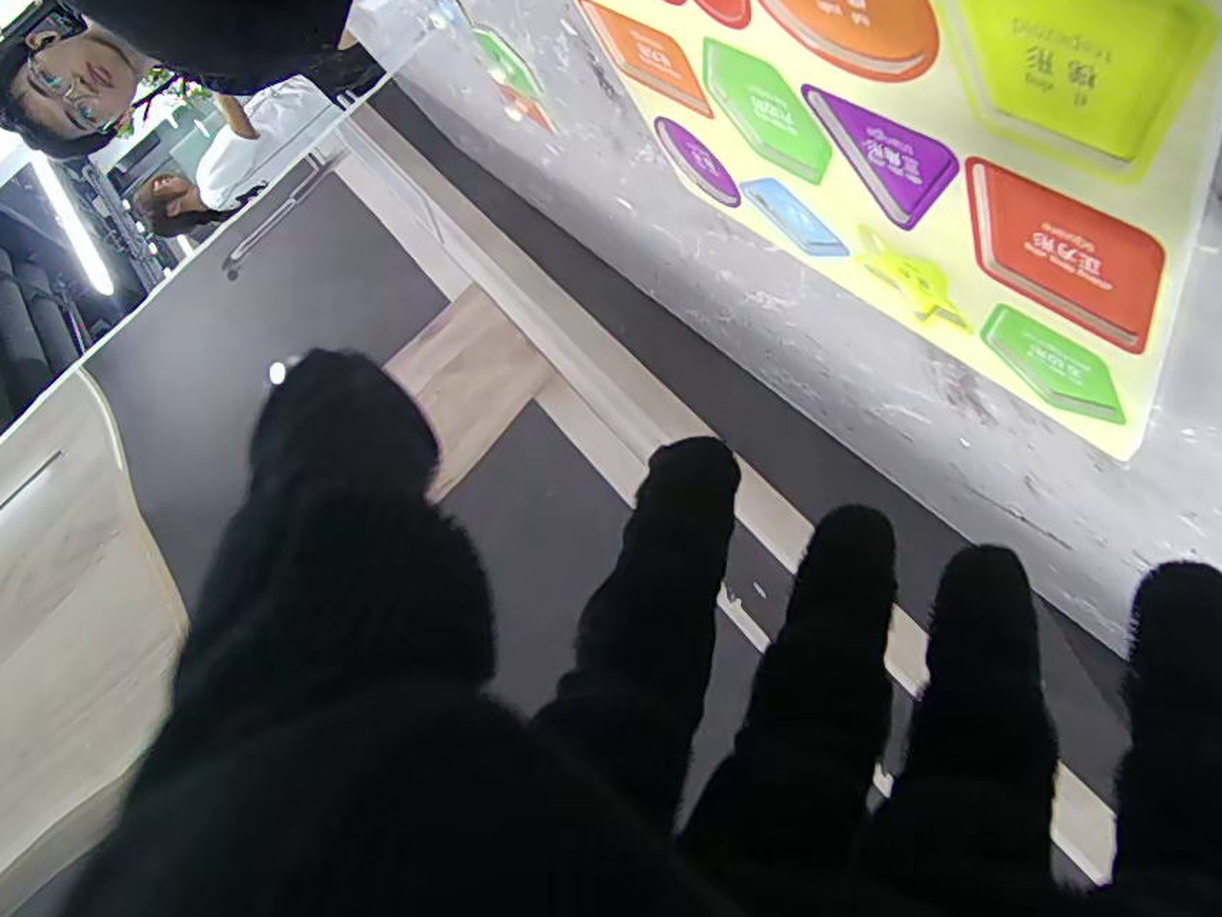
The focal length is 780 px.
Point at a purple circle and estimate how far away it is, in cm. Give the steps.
Pixel: (694, 160)
Endpoints: (656, 120), (740, 204)
Size in pixels = sqrt((740 - 656)**2 + (204 - 120)**2) = 119 px
Real size ~ 4.5 cm
Depth = focal length * real size / size in pixels = 780 * 4.5 / 119 = 29.5 cm
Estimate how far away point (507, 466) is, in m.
0.76
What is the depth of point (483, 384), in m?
0.81
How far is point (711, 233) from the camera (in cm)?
34.7
